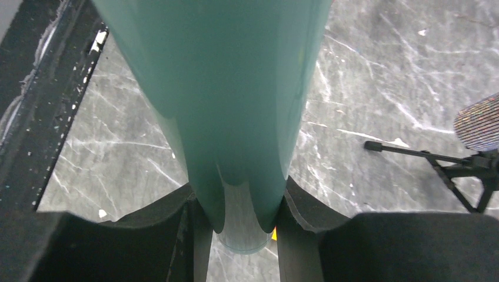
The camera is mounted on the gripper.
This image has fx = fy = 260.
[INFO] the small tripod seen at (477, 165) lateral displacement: right 0.23 m
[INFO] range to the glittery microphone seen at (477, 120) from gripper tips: 0.18 m
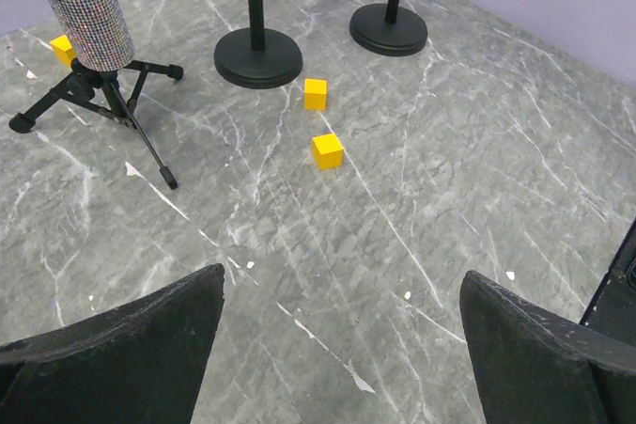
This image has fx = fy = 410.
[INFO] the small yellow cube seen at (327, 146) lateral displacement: left 0.03 m
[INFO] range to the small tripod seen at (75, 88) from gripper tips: 0.35 m
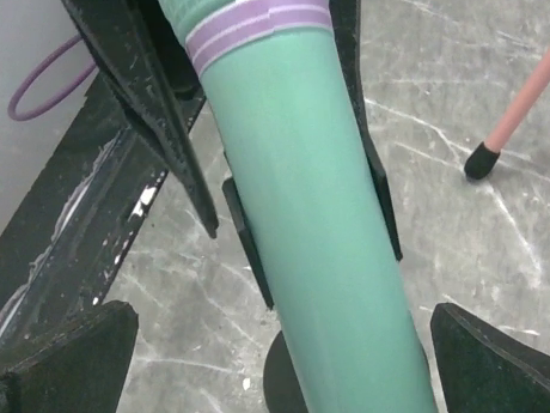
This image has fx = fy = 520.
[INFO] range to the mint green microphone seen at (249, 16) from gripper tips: 0.08 m
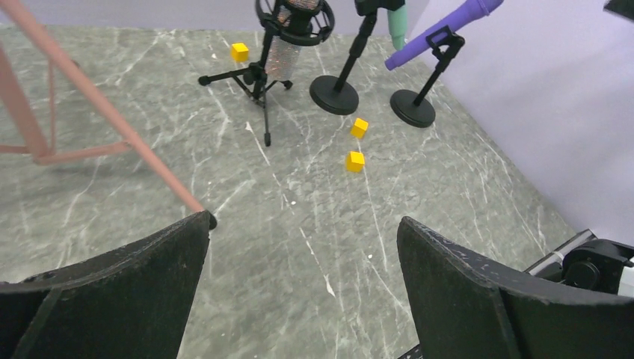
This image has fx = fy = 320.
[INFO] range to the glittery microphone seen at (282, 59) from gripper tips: 0.33 m
